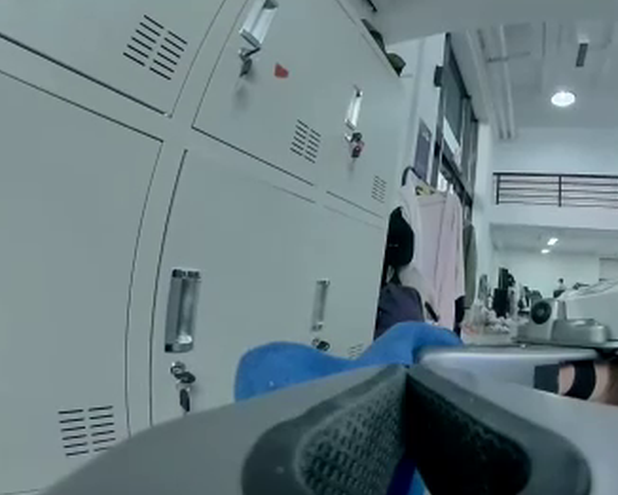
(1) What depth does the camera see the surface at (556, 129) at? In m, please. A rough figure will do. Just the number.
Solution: 4.05
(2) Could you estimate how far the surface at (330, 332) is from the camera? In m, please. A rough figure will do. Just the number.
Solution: 0.63
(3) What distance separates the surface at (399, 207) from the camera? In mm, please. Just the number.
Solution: 1236
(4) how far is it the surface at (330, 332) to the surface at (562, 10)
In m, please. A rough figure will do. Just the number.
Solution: 1.73
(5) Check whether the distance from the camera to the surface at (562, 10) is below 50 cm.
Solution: no
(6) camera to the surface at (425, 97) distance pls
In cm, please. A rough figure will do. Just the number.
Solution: 206
